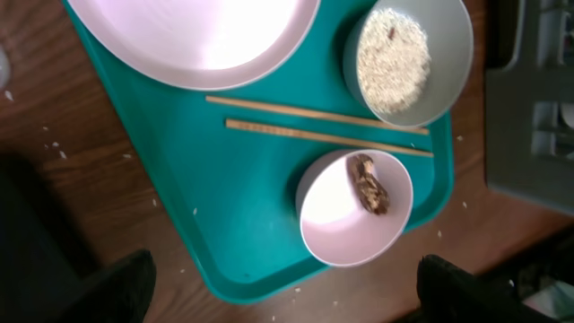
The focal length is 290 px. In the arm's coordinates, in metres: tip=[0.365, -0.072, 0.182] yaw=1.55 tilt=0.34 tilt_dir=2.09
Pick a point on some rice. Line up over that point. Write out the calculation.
Rice: at (393, 57)
Where the gripper would land: (228, 143)
Offset right in the picture ≈ 0.155 m
Offset up in the picture ≈ 0.078 m
Picture right, in the arm's axes = (cos(yaw), sin(yaw)) = (cos(1.55), sin(1.55)) = (0.021, 1.000)
Picture up, in the arm's axes = (-sin(yaw), cos(yaw)) = (-1.000, 0.021)
Move = offset right × picture right + offset up × picture up = 0.155 × (0.021, 1.000) + 0.078 × (-1.000, 0.021) = (-0.075, 0.157) m
Target = tip + move = (0.365, -0.072) + (-0.075, 0.157) = (0.290, 0.085) m
Distance to move = √((-0.075)² + 0.157²) = 0.174 m
Lined up before the move (within 0.02 m)? 0.174 ≥ 0.02, so no
